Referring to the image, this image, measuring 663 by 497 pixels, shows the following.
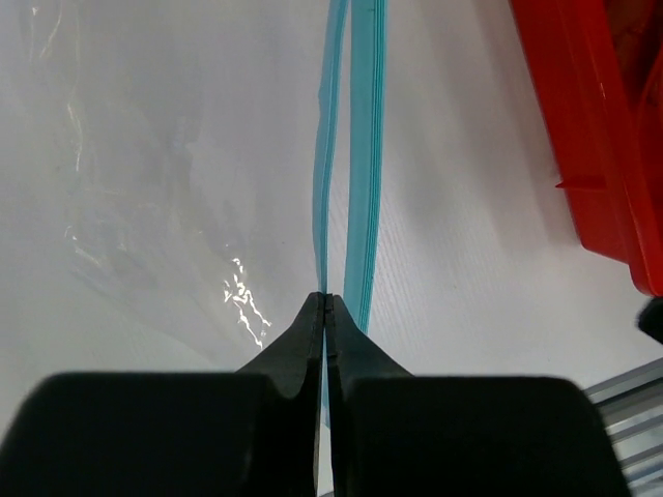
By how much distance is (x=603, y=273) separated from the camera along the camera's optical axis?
314 mm

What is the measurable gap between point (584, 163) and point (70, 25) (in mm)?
323

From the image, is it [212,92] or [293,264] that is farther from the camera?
[293,264]

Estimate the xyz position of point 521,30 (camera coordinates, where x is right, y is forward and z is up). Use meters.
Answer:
(0.123, 0.261, 0.145)

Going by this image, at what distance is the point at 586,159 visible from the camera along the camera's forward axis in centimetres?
24.8

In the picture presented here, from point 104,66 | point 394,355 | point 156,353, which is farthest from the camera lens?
point 394,355

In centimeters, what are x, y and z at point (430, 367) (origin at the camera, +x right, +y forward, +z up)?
(7.5, 31.2, -8.9)

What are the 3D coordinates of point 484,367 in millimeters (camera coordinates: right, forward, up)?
(120, 318, -91)

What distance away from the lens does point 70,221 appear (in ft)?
0.85

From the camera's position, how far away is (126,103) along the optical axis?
24.8cm

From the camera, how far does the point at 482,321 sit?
30.9 centimetres

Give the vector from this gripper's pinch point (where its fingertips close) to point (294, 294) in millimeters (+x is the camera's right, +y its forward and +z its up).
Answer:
(-25, 137, -11)

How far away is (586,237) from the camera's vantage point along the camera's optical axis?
28.7 cm

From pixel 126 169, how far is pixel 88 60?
0.07 meters

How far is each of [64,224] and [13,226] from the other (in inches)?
1.20

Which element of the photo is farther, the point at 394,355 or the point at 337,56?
the point at 394,355

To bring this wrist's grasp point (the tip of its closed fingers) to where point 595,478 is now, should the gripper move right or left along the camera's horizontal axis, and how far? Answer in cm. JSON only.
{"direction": "right", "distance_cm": 2.1}

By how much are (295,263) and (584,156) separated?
0.20m

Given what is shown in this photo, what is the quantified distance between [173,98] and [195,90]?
0.048 feet

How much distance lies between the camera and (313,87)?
260mm

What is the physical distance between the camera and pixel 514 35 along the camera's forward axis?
268 millimetres

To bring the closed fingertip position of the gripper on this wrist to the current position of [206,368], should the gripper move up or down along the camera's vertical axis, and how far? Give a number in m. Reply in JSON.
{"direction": "down", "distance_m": 0.064}

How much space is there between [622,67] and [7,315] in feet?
1.43

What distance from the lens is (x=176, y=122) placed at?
0.25m

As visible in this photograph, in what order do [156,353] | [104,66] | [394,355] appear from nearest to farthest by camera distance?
[104,66] → [156,353] → [394,355]

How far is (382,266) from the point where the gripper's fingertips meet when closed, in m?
0.14
